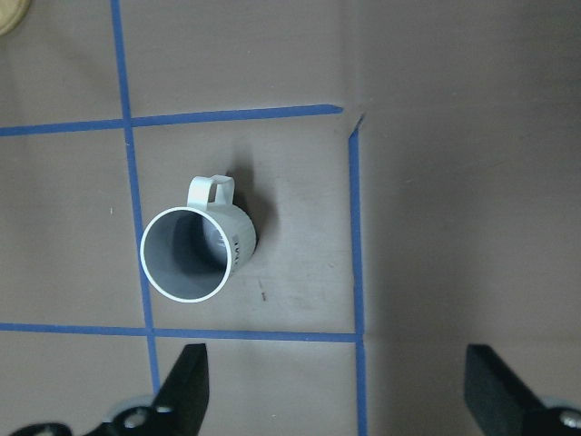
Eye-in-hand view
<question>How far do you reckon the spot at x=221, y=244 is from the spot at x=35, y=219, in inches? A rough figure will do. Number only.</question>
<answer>9</answer>
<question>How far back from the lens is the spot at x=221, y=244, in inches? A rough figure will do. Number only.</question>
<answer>18</answer>
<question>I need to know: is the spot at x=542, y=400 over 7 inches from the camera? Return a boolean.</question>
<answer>true</answer>
